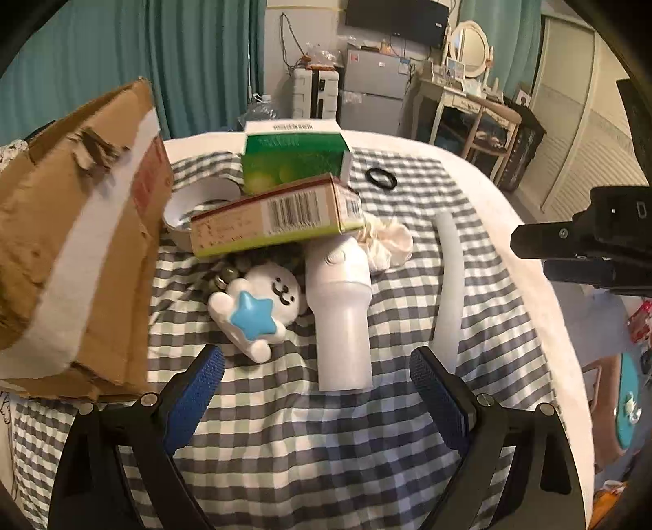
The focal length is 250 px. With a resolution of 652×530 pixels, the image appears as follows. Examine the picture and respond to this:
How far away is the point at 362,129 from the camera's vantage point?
135.1 cm

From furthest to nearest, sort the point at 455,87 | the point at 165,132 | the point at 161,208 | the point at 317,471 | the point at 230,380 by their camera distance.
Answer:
1. the point at 165,132
2. the point at 455,87
3. the point at 161,208
4. the point at 230,380
5. the point at 317,471

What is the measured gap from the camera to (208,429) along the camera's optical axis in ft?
0.411

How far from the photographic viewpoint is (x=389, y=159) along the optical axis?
301 millimetres

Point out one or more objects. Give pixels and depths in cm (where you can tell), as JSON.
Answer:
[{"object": "cardboard box", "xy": [78, 228]}, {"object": "white bottle", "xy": [340, 310], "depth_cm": 14.5}]

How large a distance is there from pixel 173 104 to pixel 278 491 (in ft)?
7.334

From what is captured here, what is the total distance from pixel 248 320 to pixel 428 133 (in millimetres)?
1823

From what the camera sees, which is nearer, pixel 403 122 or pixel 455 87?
pixel 455 87

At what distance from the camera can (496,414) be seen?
2.23 inches

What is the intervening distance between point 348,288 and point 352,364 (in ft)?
0.144

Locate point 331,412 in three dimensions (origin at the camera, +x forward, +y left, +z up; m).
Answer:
(0.135, -0.009, -0.080)

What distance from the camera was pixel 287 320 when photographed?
152 millimetres

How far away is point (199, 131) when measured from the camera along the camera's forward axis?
5.312 ft

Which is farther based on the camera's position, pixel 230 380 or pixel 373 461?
pixel 230 380

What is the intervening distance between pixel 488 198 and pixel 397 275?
23.7cm

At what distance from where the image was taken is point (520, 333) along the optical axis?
166 millimetres

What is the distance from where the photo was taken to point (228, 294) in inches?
5.49

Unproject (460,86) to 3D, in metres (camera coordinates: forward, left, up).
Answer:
(1.074, -0.949, 1.265)
